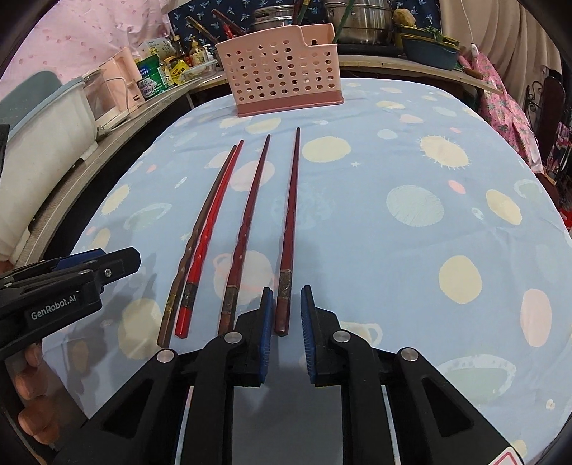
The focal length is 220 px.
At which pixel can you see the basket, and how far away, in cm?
[283,71], 27.6 cm

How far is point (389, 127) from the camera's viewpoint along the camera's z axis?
234 mm

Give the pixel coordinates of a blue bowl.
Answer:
[430,53]

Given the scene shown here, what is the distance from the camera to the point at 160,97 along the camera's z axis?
49.9 centimetres

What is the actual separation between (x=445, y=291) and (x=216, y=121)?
0.419 meters

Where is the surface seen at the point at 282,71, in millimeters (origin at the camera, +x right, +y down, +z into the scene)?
(-6, -248, 278)

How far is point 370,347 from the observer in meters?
0.067

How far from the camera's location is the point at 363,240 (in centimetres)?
14.4

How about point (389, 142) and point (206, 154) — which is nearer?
point (389, 142)

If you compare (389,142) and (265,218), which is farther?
(389,142)

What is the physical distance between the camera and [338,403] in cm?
8.5

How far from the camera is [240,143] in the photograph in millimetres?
264

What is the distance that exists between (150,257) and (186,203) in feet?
0.220

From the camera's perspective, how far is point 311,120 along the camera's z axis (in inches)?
10.85

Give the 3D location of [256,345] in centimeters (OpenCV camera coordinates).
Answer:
(-1.1, 4.2, 7.4)

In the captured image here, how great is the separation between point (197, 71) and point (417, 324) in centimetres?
95.3

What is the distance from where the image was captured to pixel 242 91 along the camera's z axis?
0.312 meters

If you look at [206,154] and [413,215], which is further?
[206,154]

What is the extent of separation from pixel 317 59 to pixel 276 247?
0.295 meters
